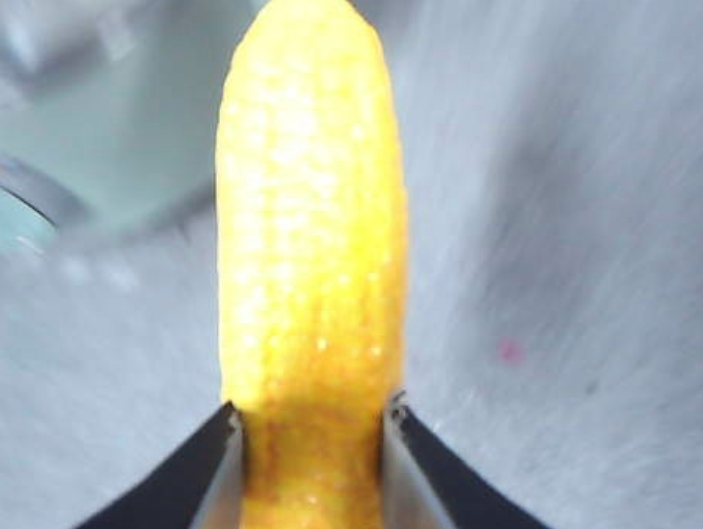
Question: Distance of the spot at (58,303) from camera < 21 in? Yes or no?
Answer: Yes

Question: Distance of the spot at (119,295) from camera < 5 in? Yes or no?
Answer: No

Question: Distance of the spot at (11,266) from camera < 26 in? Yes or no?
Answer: Yes

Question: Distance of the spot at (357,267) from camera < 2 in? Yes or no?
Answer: No

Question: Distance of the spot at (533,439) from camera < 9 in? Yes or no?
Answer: No

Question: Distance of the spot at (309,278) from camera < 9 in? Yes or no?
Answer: Yes

